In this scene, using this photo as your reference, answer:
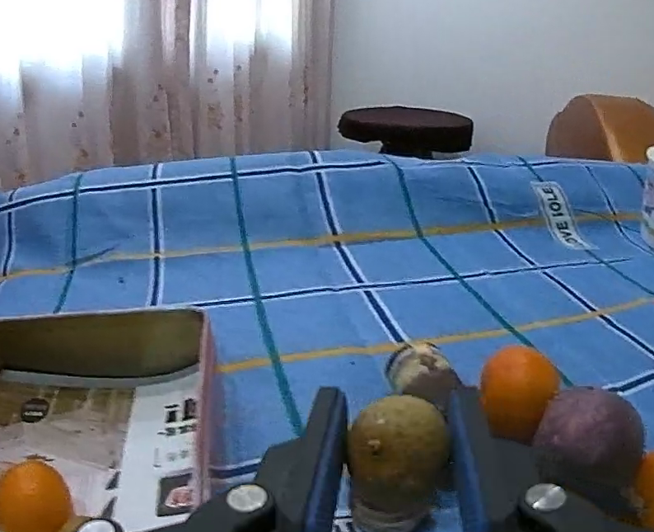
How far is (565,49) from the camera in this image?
214.5 centimetres

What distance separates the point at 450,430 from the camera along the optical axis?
10.6 centimetres

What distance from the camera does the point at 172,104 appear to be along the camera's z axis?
146.9 cm

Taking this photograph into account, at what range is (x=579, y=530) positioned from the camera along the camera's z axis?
0.207ft

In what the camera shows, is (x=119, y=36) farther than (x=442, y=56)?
No

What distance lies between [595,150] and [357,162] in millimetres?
1214

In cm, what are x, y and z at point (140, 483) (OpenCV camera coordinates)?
(-8.8, 9.7, 20.4)

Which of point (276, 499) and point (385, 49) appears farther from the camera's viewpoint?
point (385, 49)

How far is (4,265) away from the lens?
1.309 ft

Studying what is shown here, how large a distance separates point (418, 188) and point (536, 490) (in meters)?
0.411

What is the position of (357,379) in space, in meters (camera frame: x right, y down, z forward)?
(0.016, 0.063, 0.274)

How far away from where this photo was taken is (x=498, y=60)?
228.9 centimetres

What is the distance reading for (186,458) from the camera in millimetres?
217

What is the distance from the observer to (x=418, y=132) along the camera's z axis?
2056 mm

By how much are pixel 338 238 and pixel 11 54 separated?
992 mm

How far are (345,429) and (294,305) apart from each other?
0.776 feet

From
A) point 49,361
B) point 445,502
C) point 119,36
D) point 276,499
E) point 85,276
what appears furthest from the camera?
point 119,36

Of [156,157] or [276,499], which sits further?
[156,157]

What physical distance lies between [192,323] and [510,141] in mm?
2473

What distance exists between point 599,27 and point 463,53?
72.2 centimetres

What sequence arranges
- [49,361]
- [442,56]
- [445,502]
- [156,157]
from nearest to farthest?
[445,502], [49,361], [156,157], [442,56]

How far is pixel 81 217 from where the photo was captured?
42.1cm

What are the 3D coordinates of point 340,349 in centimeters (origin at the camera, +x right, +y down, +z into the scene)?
(0.8, 5.0, 30.1)
